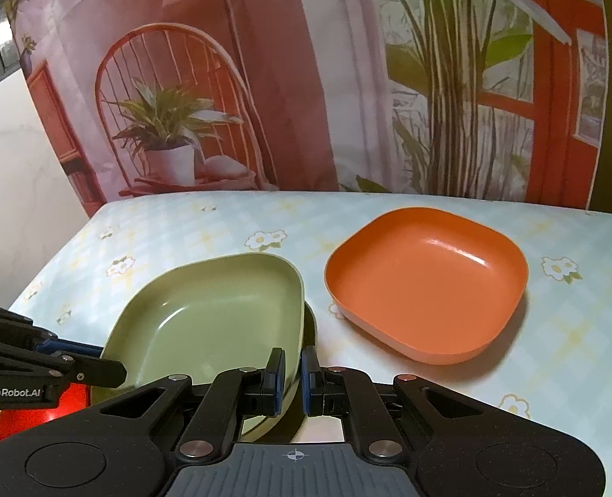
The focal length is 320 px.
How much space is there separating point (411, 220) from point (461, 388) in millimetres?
158

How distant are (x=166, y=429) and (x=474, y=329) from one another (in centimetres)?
20.9

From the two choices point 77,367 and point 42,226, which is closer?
point 77,367

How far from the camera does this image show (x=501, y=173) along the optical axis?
350 mm

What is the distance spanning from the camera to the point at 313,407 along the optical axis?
89mm

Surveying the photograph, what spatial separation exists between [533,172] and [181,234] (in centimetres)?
45.9

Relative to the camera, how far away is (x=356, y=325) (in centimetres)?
23.1

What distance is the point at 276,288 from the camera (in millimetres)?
195

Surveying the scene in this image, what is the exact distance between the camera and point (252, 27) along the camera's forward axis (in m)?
0.359

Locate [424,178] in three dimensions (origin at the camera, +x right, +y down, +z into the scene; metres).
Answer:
(0.164, -0.099, 0.418)

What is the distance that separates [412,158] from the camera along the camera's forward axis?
407 mm

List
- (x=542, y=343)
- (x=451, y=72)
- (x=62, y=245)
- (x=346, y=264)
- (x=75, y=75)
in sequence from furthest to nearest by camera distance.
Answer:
1. (x=62, y=245)
2. (x=75, y=75)
3. (x=451, y=72)
4. (x=346, y=264)
5. (x=542, y=343)

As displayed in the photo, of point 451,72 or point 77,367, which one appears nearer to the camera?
point 77,367

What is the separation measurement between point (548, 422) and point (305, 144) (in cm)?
44.5

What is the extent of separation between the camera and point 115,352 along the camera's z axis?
170 mm

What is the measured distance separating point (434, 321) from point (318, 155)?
1.060 feet

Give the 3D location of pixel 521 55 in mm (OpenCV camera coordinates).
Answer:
(244, -226, 254)

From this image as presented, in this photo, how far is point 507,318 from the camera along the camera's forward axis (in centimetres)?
17.2

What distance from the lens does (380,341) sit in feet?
0.707

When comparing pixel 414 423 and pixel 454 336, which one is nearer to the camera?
pixel 414 423

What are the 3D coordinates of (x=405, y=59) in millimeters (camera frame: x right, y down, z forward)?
(119, -228, 326)

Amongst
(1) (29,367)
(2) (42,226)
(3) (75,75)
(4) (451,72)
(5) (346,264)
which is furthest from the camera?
(2) (42,226)

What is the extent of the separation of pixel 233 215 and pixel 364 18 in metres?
0.301
